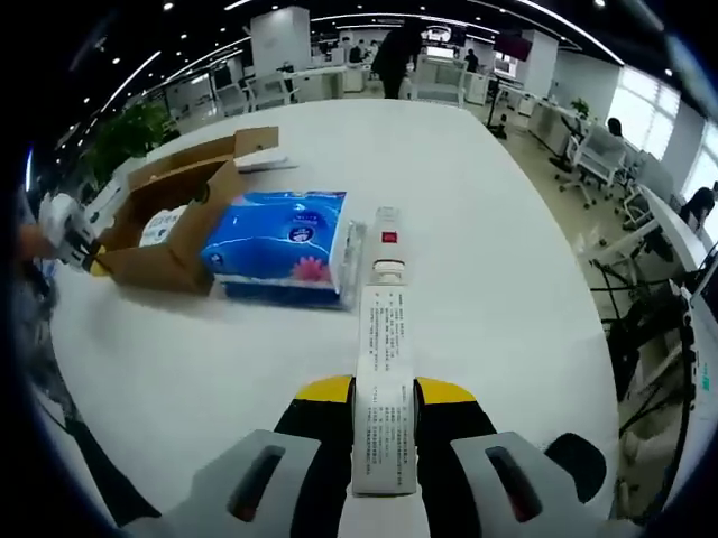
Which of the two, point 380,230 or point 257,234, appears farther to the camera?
point 380,230

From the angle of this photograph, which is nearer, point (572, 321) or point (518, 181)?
point (572, 321)

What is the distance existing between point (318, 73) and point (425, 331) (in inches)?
127.25

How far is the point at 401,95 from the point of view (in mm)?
2020

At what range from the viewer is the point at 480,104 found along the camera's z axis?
3498mm

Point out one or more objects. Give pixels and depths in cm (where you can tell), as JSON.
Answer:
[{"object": "white strip", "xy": [384, 392], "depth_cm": 9.5}, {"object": "person", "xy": [22, 280]}]

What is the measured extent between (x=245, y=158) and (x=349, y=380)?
21.32 inches

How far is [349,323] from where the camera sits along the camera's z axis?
0.21 meters

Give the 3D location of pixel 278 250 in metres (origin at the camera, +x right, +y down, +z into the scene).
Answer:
(-0.080, -0.019, 0.181)

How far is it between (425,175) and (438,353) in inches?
11.40

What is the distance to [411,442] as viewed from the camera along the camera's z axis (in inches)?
3.16

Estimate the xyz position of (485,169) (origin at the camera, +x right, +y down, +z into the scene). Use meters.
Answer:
(0.209, -0.200, 0.392)

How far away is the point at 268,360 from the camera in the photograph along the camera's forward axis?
186mm

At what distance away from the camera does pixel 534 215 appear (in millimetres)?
313

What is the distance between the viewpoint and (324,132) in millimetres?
497

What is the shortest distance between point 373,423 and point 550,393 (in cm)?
18.9

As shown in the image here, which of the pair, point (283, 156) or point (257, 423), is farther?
point (283, 156)

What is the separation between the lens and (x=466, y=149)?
1.461 ft
